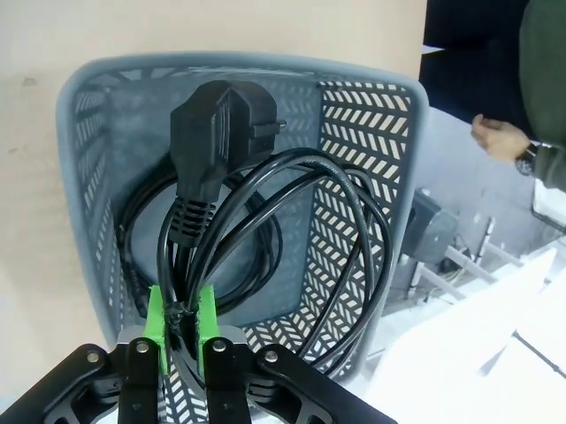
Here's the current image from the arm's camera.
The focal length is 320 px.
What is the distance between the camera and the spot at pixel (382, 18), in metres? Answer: 0.241
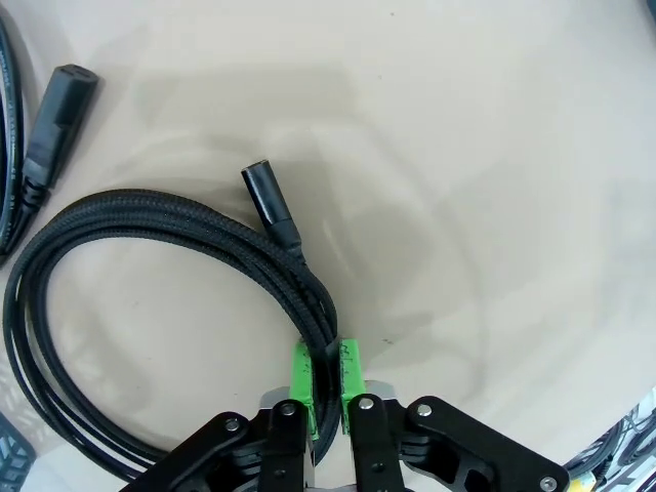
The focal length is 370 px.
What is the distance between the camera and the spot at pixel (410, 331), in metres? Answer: 0.167
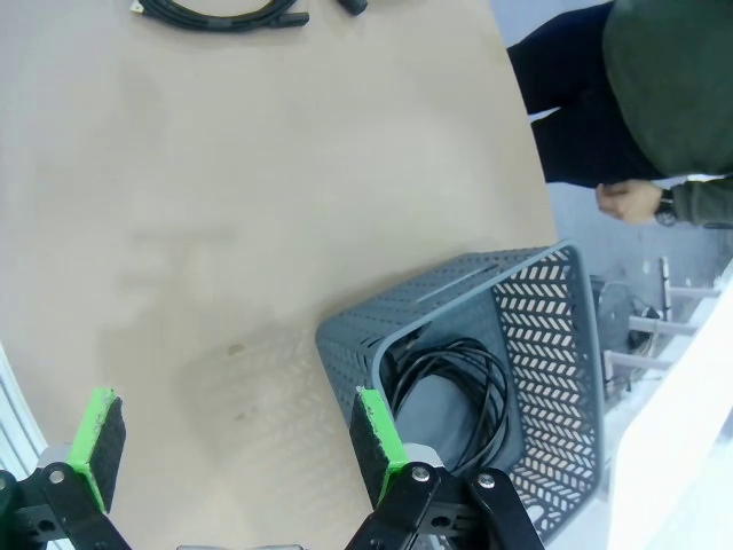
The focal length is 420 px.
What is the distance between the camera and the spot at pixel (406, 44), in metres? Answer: 0.339
